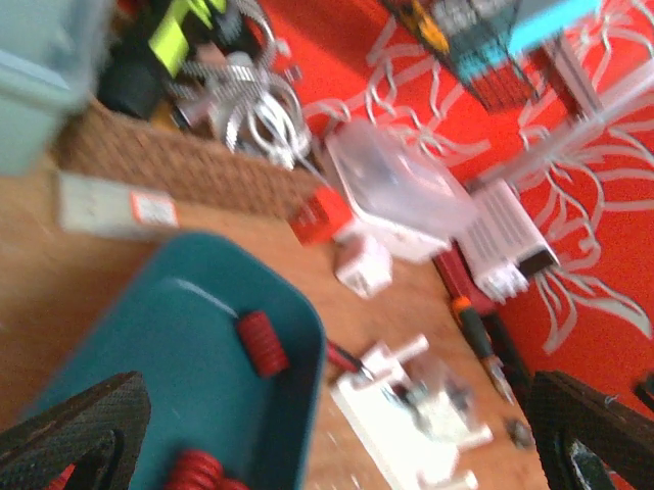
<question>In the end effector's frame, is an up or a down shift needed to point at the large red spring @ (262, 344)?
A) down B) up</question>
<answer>A) down</answer>
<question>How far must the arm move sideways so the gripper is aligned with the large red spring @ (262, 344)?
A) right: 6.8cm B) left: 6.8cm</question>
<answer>B) left: 6.8cm</answer>
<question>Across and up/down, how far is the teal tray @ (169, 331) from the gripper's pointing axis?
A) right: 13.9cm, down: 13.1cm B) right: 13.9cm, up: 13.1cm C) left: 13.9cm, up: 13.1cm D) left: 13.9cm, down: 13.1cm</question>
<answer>D) left: 13.9cm, down: 13.1cm</answer>
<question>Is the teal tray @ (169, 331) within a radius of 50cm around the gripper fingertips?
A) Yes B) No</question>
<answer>A) Yes</answer>
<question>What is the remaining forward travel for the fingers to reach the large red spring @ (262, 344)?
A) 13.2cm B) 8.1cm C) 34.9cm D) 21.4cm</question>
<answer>D) 21.4cm</answer>
